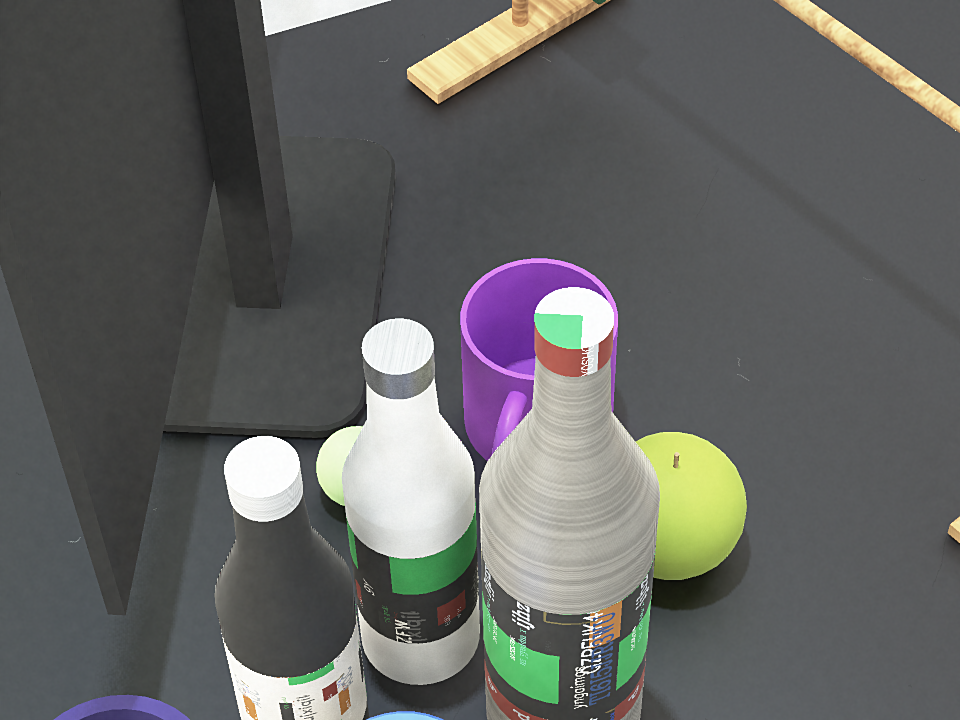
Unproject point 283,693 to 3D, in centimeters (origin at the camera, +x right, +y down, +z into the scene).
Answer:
(-8.6, 14.6, 89.9)

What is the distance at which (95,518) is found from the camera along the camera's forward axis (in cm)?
85.6

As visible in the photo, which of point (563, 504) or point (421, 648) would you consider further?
point (421, 648)

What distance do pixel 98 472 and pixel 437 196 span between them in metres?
0.41

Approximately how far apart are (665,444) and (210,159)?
0.918 ft

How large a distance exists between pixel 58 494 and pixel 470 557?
25.9 cm

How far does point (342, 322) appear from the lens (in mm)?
1147

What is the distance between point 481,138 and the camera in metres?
1.25

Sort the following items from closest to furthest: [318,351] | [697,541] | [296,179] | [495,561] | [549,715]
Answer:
[495,561] < [549,715] < [697,541] < [318,351] < [296,179]

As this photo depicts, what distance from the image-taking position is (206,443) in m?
1.11

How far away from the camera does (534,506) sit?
82.7cm

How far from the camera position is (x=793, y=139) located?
1.24 meters

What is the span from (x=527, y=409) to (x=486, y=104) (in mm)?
288

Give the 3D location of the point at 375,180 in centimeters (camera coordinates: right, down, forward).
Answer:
(-6.2, -10.6, 121.4)

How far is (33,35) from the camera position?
0.73m

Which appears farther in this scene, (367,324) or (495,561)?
(367,324)

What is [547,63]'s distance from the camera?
1.29m
